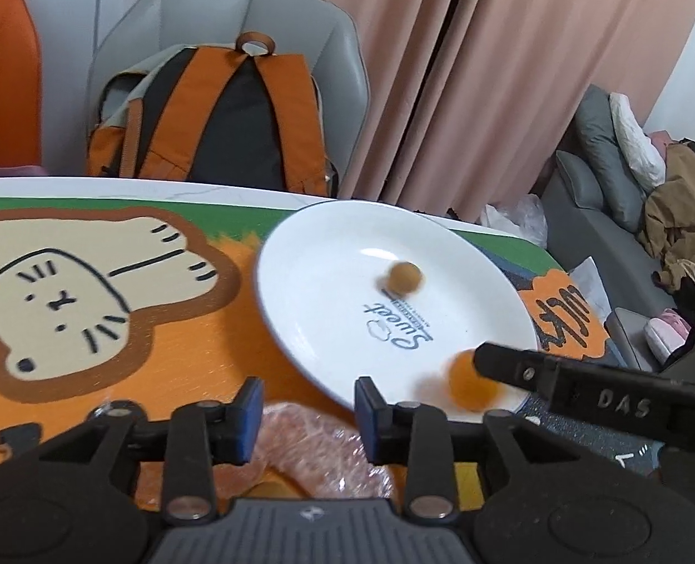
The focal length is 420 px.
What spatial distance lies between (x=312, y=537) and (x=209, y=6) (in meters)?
0.761

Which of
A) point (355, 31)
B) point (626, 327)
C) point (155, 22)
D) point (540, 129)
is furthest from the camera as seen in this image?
point (540, 129)

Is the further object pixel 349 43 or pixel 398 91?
pixel 398 91

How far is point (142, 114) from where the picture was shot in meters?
0.492

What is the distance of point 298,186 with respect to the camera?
57.1 centimetres

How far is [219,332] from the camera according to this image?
0.251 m

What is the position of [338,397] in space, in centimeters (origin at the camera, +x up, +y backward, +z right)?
(-5.7, -19.8, -0.4)

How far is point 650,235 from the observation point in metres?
1.535

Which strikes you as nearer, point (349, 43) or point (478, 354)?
point (478, 354)

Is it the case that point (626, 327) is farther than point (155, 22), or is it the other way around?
point (626, 327)

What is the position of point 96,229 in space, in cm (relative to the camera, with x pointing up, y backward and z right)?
(4.2, -27.7, -19.3)

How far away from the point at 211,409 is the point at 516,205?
2.110 m

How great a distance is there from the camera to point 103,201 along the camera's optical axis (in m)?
0.302

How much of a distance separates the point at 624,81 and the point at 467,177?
43.18 inches

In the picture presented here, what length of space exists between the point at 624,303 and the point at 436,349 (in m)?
1.503

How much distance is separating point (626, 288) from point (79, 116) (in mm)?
1877

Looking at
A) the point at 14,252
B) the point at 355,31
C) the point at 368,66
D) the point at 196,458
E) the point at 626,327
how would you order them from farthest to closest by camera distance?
the point at 368,66, the point at 626,327, the point at 355,31, the point at 14,252, the point at 196,458

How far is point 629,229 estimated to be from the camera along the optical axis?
1.629 metres

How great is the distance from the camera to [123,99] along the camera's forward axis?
513 mm

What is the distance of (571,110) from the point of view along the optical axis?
5.391 ft

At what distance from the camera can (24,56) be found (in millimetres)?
513

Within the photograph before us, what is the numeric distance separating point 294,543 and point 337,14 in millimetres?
752

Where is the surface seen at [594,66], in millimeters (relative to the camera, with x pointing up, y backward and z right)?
(994, -1484, 1177)
